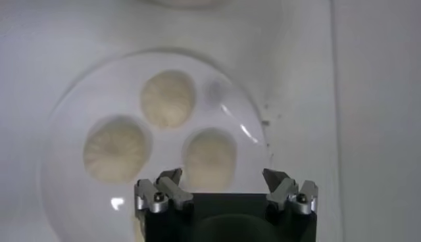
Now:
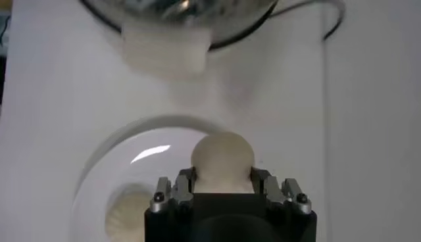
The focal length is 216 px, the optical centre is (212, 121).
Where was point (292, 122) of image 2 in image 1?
[334, 35]
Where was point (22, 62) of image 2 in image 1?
out of view
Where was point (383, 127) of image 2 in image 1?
out of view
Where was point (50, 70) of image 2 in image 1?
out of view
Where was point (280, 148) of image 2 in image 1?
[319, 66]
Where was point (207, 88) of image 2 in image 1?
out of view
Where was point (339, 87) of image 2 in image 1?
out of view
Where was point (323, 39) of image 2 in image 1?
out of view
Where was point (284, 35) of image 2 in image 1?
out of view
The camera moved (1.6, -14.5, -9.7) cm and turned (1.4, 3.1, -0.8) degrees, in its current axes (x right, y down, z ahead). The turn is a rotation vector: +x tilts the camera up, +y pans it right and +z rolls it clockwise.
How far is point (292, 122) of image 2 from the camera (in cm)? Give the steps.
Match in image 1: (334, 35)
Lens distortion: small
Without the rotation = (334, 35) rotated by (-1.4, -3.1, 0.8) degrees = (319, 45)
Parallax in y = 45 - 122 = -77 px
Pixels from centre = 45 - 121 = -76 px
Depth = (focal length * move down - pixels from centre * move ahead) / parallax = (216 * (-14.5) - (-76) * (-9.7)) / (-77) = (-3132 - 737.2) / (-77) = -3869.2 / (-77) = 50.2 cm
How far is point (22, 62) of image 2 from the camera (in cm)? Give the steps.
Match in image 1: out of view, so can't triangulate
Depth by eye ≈ 38.5 cm
